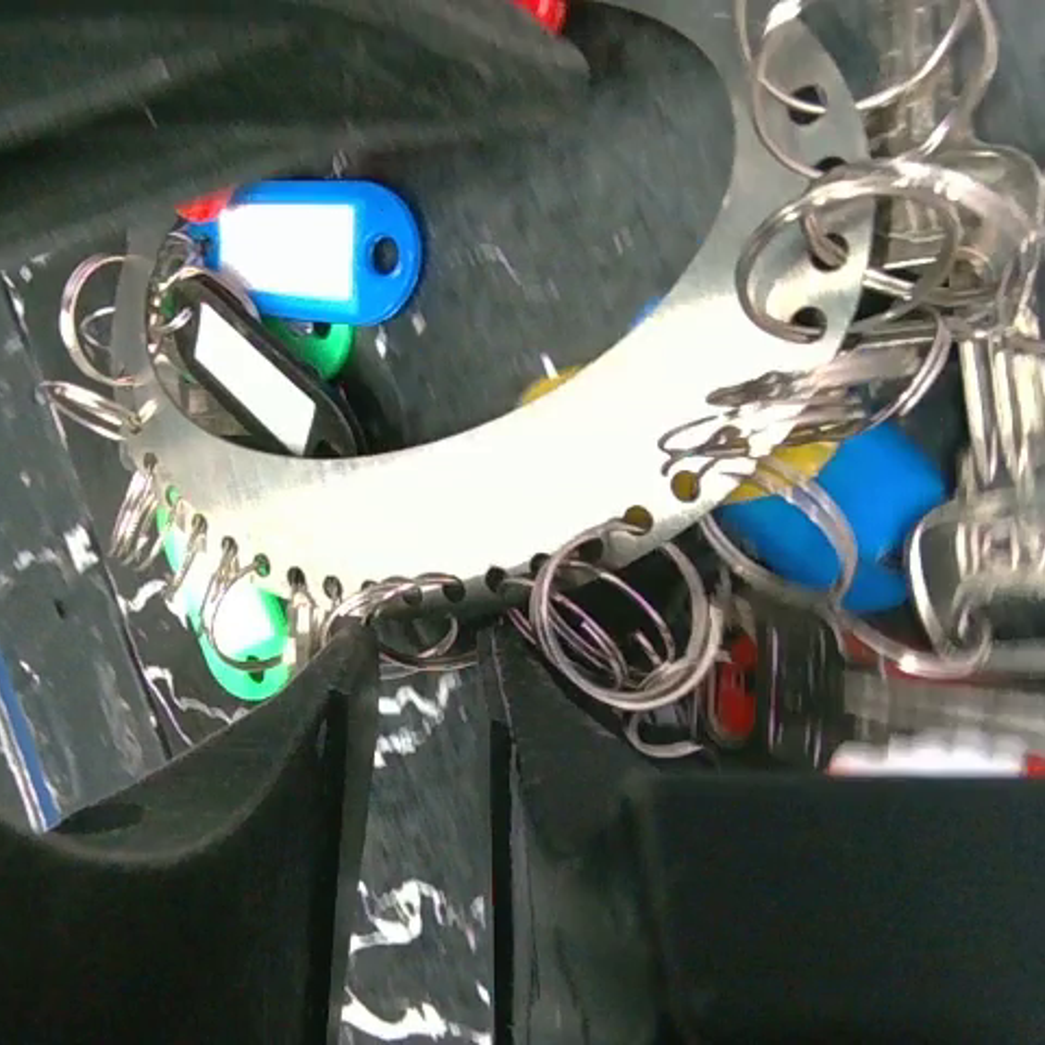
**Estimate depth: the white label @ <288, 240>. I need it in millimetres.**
approx. 152 millimetres

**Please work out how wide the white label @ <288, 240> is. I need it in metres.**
approx. 0.014 metres

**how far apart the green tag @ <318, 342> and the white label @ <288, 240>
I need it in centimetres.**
approx. 1.7 centimetres

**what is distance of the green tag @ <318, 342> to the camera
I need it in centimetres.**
approx. 15.8 centimetres

